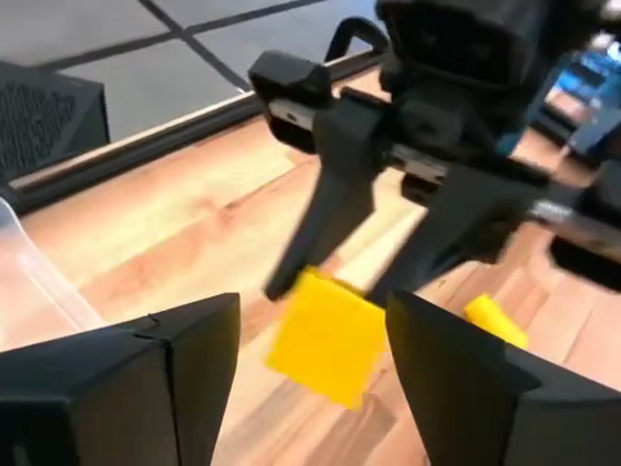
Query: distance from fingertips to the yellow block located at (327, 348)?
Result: 2.5 centimetres
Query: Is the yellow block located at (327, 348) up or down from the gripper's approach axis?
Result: down
